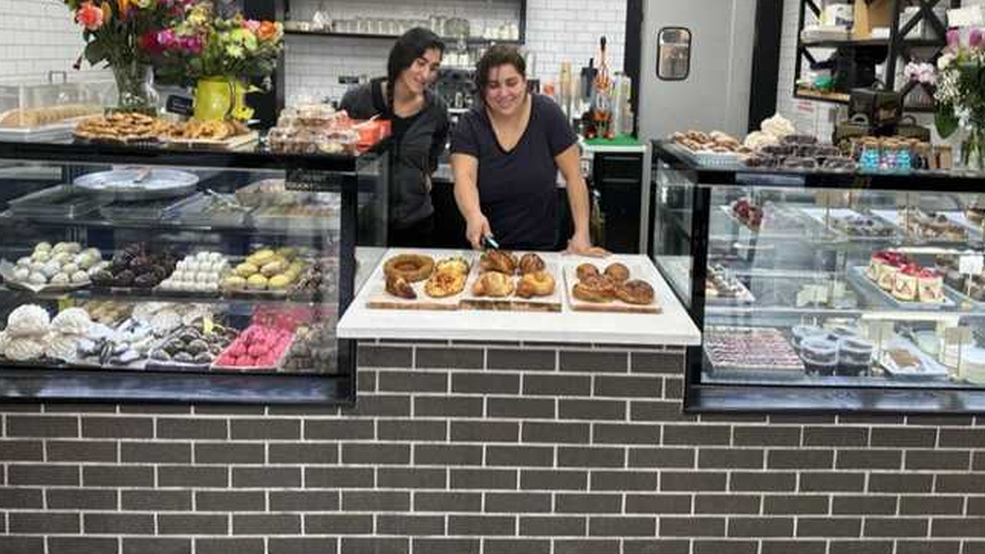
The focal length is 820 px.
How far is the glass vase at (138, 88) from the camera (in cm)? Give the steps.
Edges: (134, 63), (134, 111)
Physical span ≈ 16.6 cm
Span in pixels = 111 - 63 = 48 px
Distance from the camera = focal length · physical span / span in pixels = 820 · 16.6 / 48 = 283.6 cm
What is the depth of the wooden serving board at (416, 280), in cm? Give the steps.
Edges: (370, 286), (467, 288)
Physical span ≈ 30.3 cm
Span in pixels = √((467 - 370)² + (288 - 286)²) = 97 px
Distance from the camera = focal length · physical span / span in pixels = 820 · 30.3 / 97 = 256.1 cm
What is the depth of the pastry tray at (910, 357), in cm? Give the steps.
Edges: (891, 337), (944, 377)
Physical span ≈ 22.2 cm
Span in pixels = √((944 - 891)² + (377 - 337)²) = 66 px
Distance from the camera = focal length · physical span / span in pixels = 820 · 22.2 / 66 = 275.8 cm
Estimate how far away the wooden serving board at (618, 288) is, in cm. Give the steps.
Edges: (566, 284), (654, 286)
Physical span ≈ 29.6 cm
Span in pixels = √((654 - 566)² + (286 - 284)²) = 88 px
Distance from the camera = focal length · physical span / span in pixels = 820 · 29.6 / 88 = 275.8 cm
